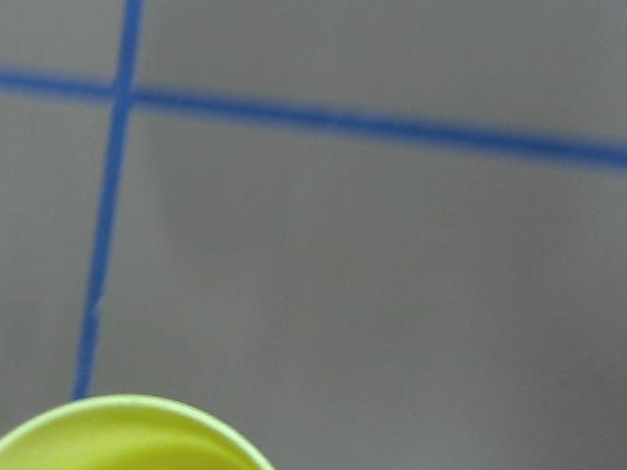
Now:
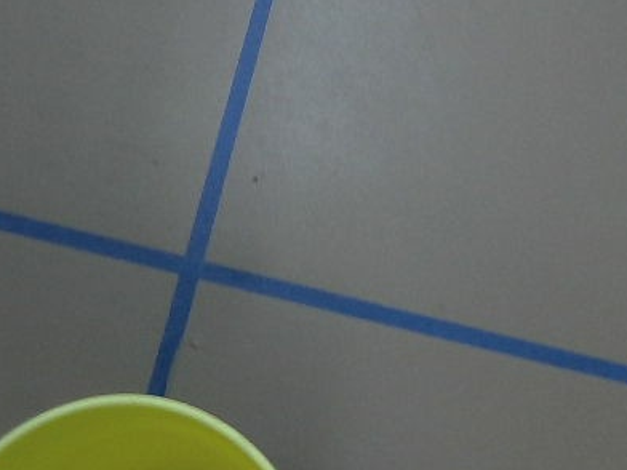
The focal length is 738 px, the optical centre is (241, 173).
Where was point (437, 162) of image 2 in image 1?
out of view
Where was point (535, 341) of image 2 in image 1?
out of view
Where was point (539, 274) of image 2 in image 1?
out of view
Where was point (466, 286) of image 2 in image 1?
out of view
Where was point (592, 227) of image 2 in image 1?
out of view
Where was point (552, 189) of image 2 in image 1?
out of view
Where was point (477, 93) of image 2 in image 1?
out of view
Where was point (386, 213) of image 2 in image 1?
out of view
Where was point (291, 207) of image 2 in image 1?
out of view
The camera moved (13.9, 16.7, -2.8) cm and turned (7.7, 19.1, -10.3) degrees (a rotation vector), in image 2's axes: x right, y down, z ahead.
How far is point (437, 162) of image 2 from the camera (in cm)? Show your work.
In image 1: out of view, so can't triangulate
Estimated depth ≈ 40.6 cm
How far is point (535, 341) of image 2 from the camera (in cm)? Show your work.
In image 1: out of view, so can't triangulate
Estimated depth ≈ 38.5 cm
